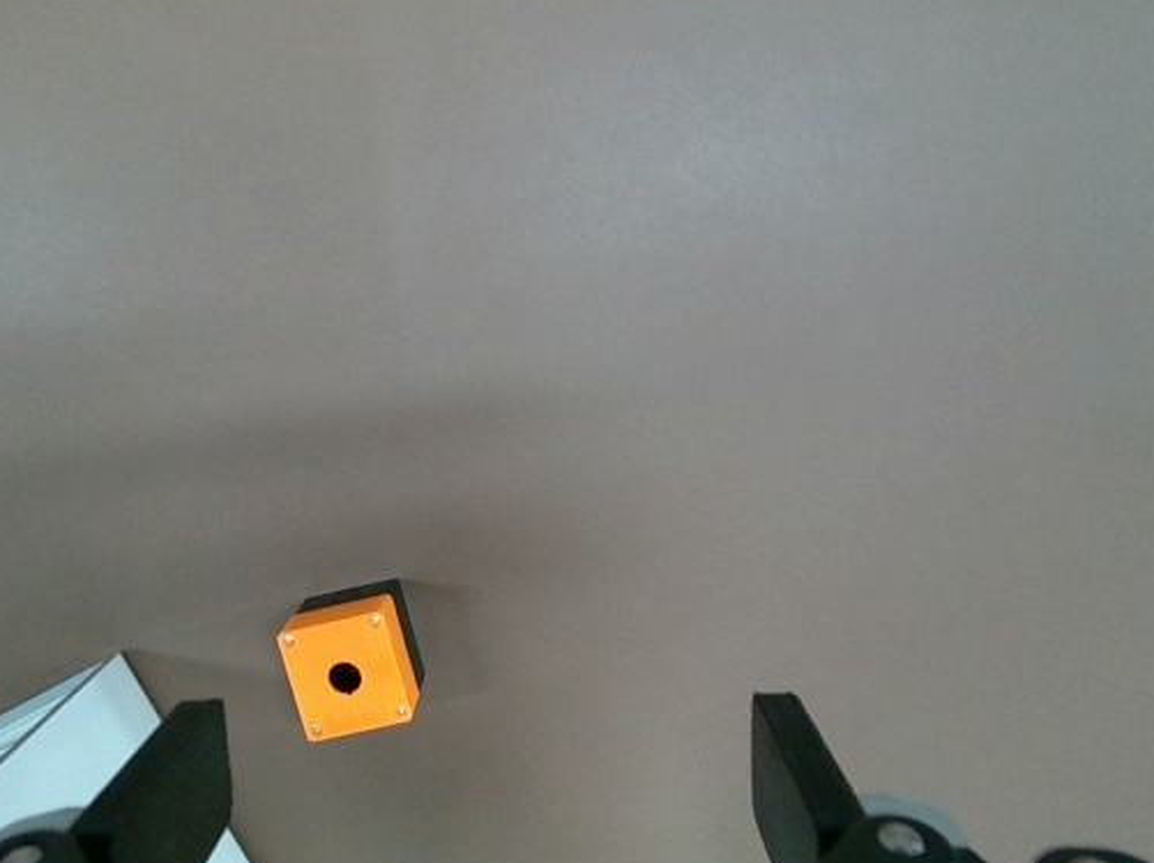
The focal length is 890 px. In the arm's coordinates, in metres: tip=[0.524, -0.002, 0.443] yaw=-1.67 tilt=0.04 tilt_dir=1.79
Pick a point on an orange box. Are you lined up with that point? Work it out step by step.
Orange box: at (351, 657)
Spot straight below the gripper: (553, 387)
Offset right in the image ≈ -0.131 m
Offset up in the image ≈ -0.168 m
Image right, in the arm's axes = (cos(yaw), sin(yaw)) = (cos(-1.67), sin(-1.67)) = (-0.099, -0.995)
Image up, in the arm's axes = (-sin(yaw), cos(yaw)) = (0.995, -0.099)
Move = offset right × image right + offset up × image up = -0.131 × (-0.099, -0.995) + (-0.168) × (0.995, -0.099) = (-0.154, 0.147) m
Goal = tip + move = (0.524, -0.002) + (-0.154, 0.147) = (0.370, 0.145) m
Length of the move = √((-0.154)² + 0.147²) = 0.213 m
Lined up (within 0.02 m)? 0.213 ≥ 0.02, so no
